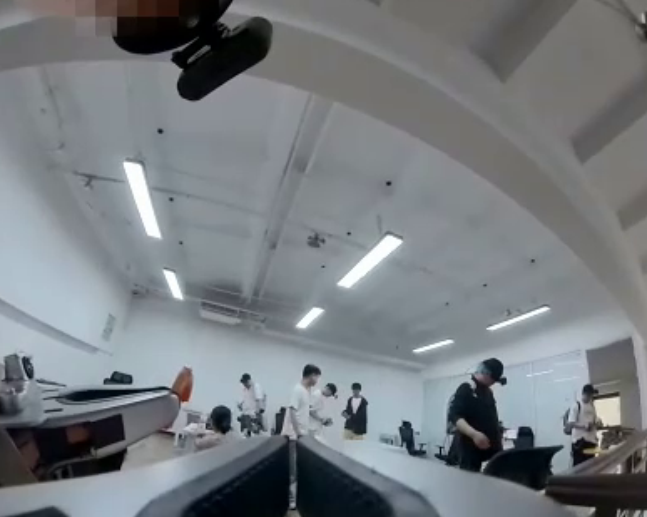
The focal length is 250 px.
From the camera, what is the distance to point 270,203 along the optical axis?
10.384ft

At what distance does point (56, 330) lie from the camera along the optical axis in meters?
2.702

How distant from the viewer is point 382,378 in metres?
5.431

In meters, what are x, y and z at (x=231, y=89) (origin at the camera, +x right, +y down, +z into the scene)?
(-0.755, -1.527, 2.031)

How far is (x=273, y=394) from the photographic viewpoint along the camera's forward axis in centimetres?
477.6

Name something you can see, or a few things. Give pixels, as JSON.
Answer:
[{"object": "shrimp", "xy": [181, 382]}]

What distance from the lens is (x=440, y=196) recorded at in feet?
9.854

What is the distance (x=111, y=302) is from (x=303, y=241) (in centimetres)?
422.0

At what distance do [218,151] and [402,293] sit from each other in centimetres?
397.8

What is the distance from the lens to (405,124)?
94.7 centimetres

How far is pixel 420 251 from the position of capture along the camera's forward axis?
3.884 m

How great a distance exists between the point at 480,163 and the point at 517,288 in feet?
14.380

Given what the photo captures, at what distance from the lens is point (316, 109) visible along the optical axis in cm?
218.1

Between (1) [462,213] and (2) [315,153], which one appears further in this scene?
(1) [462,213]

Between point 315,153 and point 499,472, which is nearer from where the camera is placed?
point 499,472

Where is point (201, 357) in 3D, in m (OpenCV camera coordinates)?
(-2.646, 2.078, 4.771)

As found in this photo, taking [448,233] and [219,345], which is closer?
[448,233]

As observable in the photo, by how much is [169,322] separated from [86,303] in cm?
189.3
